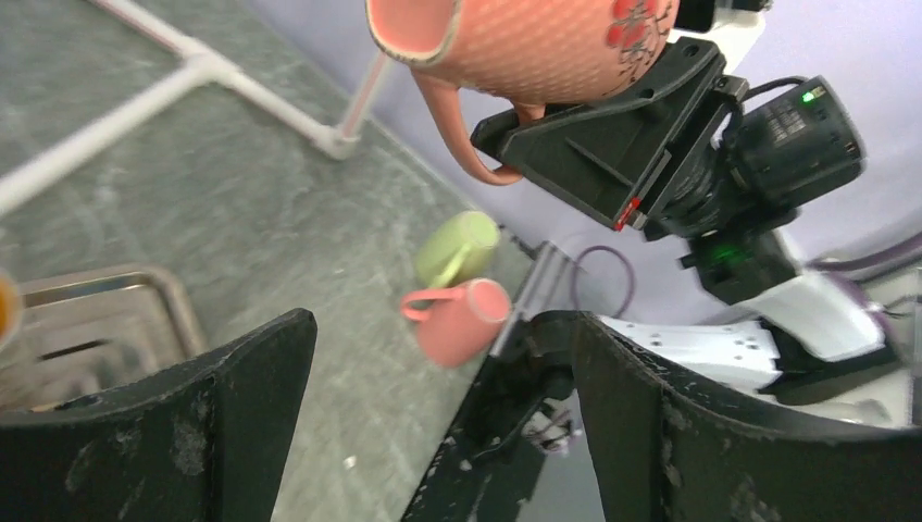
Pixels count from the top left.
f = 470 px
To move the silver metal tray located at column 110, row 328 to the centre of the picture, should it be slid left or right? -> right
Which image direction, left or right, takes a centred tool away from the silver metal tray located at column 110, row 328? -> right
